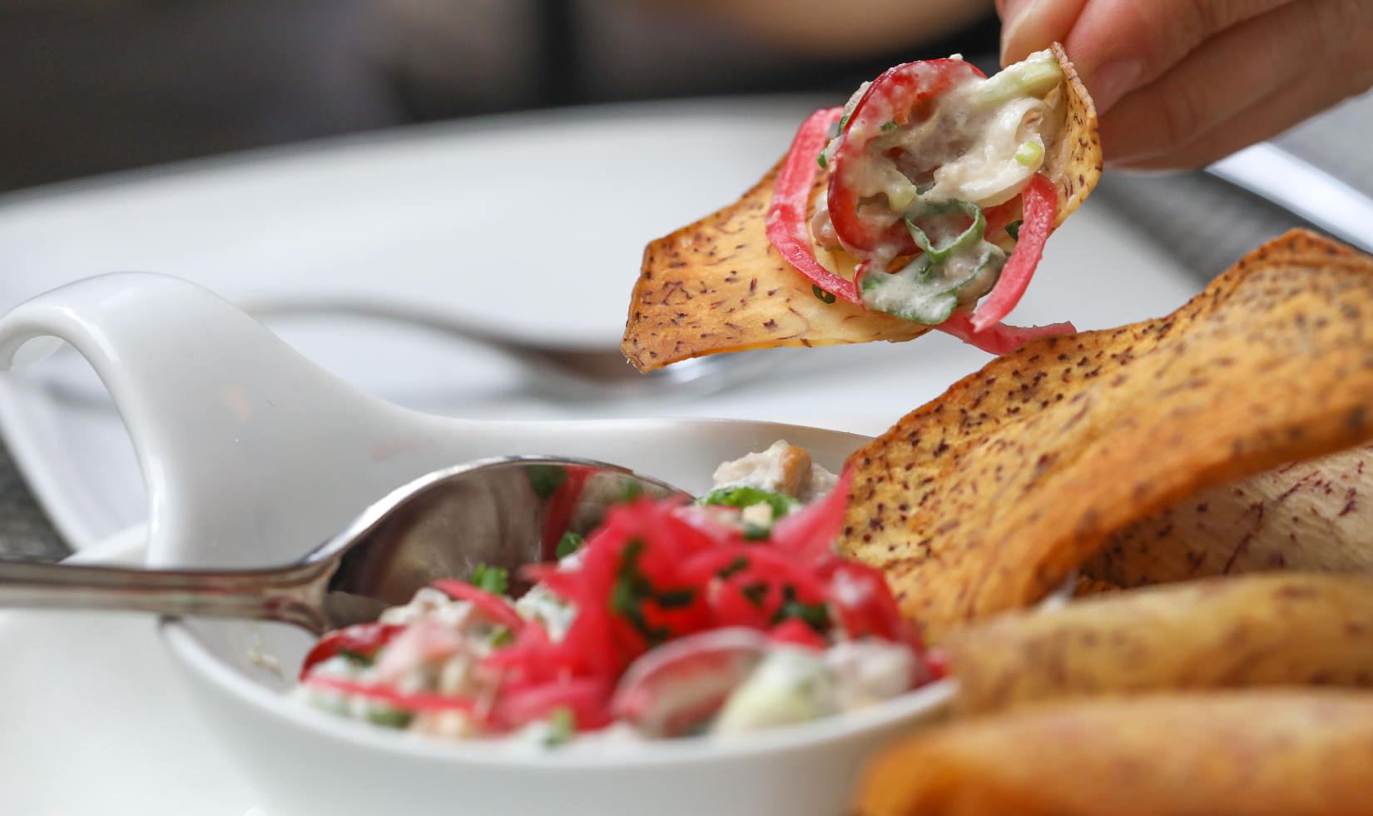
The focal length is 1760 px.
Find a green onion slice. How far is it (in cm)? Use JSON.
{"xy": [953, 242], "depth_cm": 29.3}
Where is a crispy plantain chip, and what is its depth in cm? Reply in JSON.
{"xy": [769, 291], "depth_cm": 31.0}
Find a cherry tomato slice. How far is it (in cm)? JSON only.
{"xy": [868, 126], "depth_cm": 29.6}
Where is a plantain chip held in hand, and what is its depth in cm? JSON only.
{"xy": [785, 300], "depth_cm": 30.7}
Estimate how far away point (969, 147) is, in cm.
29.9
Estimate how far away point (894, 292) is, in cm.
29.6
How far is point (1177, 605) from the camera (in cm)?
21.9
